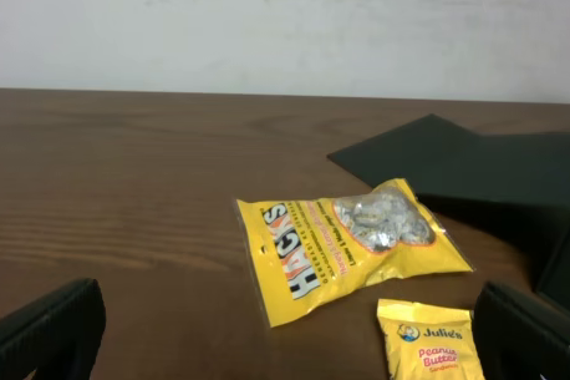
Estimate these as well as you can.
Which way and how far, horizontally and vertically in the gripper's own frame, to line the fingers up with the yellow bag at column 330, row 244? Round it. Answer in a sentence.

In the gripper's frame, pointing the fingers straight at the yellow bag at column 330, row 244 calls for a shift of 0.03m to the right and 0.12m down.

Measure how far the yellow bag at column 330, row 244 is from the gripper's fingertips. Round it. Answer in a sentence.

The distance separating the yellow bag at column 330, row 244 from the fingertips is 0.21m.

